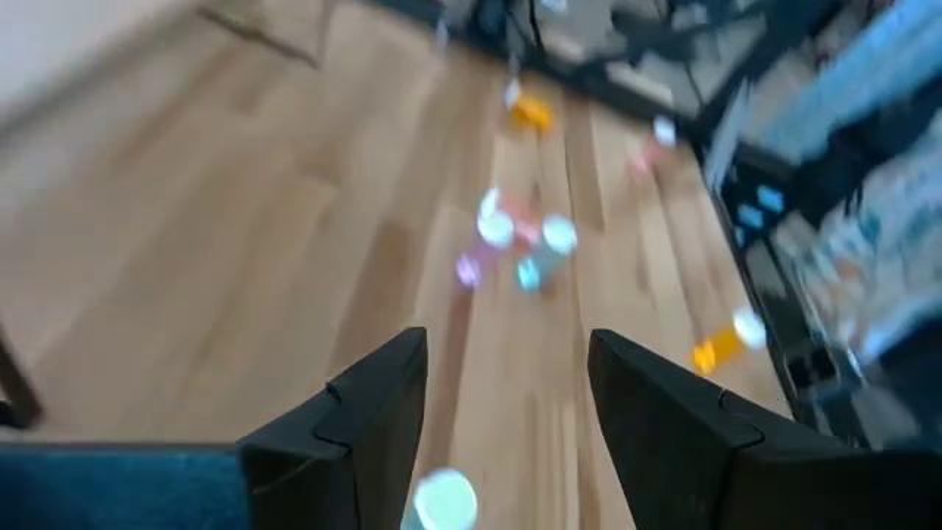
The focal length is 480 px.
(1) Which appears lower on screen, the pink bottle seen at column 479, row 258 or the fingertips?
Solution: The fingertips are lower in the frame.
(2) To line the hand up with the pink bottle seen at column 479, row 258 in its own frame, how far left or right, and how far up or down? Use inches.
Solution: The in-plane displacement from the gripper axis to the pink bottle seen at column 479, row 258 amounts to 0.3 inches to the left and 2.4 inches down.
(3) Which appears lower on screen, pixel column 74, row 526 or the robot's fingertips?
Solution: Pixel column 74, row 526 is lower in the picture.
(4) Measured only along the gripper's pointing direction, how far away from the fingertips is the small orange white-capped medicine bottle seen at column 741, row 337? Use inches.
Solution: Approx. 9.8 inches.
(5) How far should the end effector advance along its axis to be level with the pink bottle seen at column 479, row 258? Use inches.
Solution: About 9.8 inches along the axis.
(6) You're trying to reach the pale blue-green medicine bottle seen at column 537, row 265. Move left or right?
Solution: Pretty sure it's right.
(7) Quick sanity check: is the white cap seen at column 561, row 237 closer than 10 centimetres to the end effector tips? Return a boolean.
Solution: false
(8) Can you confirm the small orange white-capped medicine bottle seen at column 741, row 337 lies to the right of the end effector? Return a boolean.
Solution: true
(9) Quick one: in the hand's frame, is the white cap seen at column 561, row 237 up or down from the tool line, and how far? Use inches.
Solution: For the arm to point straight at the white cap seen at column 561, row 237, its up/down shift in the tool frame is 1.7 inches down.
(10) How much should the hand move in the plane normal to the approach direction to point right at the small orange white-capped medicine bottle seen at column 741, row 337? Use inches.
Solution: It's 8.2 inches to the right and 5.1 inches down in the gripper's frame.
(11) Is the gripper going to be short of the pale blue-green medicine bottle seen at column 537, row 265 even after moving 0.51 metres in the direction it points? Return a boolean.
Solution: false
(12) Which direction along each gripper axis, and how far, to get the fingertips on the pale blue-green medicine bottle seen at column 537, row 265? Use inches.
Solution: The fingertips will meet the pale blue-green medicine bottle seen at column 537, row 265 after a gripper-frame move of 1.6 inches to the right, 2.9 inches down and 10.5 inches forward.
